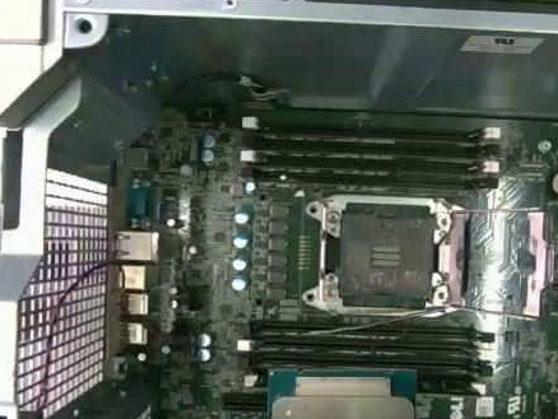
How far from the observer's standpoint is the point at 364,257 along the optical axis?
316 millimetres

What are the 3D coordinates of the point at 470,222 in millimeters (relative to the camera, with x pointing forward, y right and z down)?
(317, 124, 8)

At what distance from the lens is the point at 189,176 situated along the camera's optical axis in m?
0.330

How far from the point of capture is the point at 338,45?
8.86 inches

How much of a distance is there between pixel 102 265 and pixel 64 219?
4.9cm

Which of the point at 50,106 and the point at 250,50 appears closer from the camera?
the point at 50,106

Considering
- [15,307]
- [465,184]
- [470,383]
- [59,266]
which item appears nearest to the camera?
[15,307]

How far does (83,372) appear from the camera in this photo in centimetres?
26.2

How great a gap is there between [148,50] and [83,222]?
3.62 inches

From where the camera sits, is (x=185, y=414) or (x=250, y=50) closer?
(x=250, y=50)

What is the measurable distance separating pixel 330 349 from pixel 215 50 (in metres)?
0.189

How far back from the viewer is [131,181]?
324mm

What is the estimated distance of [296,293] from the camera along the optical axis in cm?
32.1

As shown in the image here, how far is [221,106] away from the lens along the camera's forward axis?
33.2 cm

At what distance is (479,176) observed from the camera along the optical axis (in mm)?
312

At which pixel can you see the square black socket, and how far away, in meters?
(385,255), 0.316 meters

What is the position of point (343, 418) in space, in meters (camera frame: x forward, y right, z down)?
(0.140, 0.019, 0.060)

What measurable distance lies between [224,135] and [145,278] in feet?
0.336
